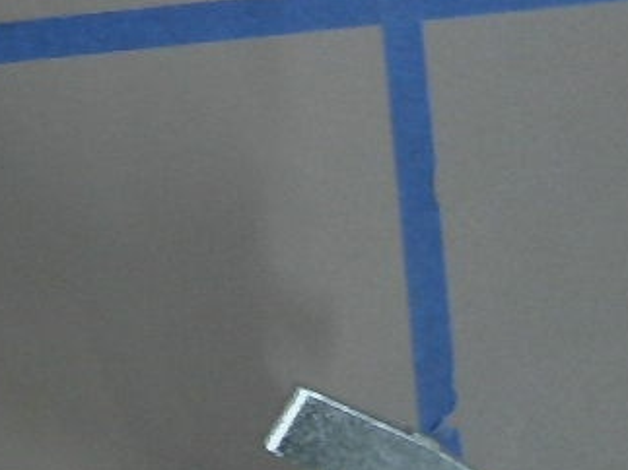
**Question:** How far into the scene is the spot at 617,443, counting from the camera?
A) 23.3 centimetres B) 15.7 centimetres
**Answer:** A

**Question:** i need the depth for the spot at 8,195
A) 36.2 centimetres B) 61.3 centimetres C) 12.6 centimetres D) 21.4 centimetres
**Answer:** D

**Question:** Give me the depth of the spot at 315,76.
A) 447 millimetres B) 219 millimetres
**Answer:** B

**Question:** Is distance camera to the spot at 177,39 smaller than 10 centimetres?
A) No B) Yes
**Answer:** A

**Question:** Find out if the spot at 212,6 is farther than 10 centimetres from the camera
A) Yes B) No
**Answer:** A

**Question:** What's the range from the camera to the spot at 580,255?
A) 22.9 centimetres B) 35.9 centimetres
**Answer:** A

